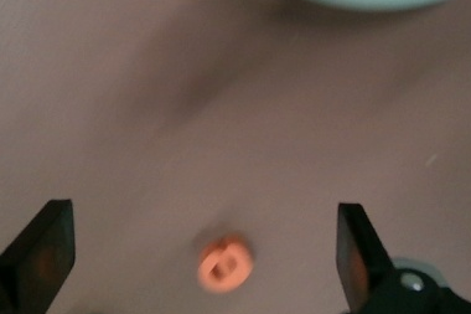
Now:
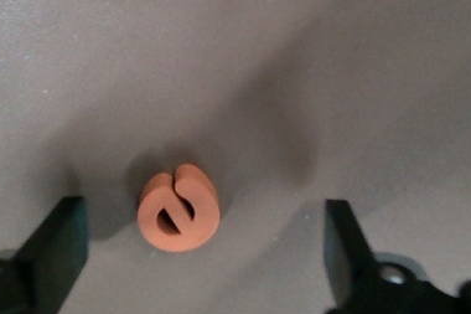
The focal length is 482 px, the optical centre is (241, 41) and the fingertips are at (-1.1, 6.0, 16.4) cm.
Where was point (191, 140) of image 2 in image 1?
[236, 220]
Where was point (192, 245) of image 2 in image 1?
[230, 288]
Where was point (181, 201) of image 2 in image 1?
[226, 260]
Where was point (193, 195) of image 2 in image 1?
[235, 255]
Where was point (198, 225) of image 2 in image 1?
[236, 274]
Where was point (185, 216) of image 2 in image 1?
[228, 270]
